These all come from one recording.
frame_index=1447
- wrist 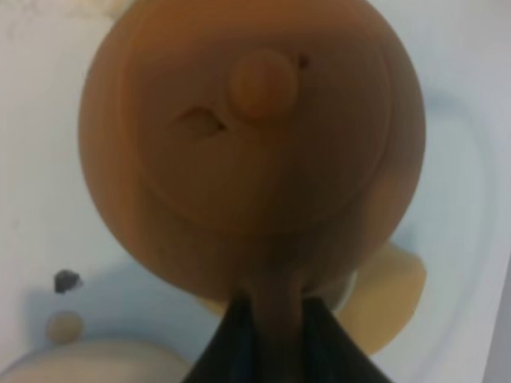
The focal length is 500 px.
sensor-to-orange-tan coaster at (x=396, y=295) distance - 27.8 cm.
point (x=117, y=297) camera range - 20.8 cm.
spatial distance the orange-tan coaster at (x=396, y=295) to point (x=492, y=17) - 15.8 cm.
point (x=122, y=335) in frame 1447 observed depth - 21.3 cm.
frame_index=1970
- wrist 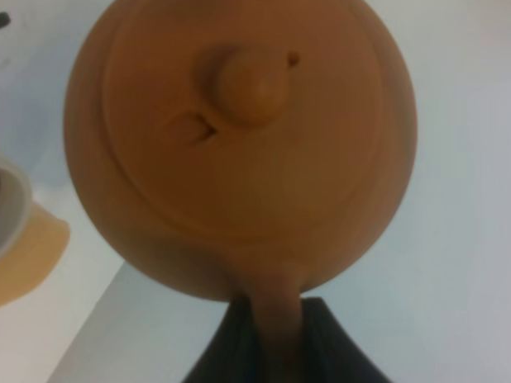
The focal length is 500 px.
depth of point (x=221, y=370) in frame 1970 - 8.6 cm.
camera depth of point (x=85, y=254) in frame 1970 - 33.5 cm.
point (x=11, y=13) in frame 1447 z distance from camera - 16.8 cm.
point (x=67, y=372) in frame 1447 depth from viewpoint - 19.9 cm.
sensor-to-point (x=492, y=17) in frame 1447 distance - 27.1 cm.
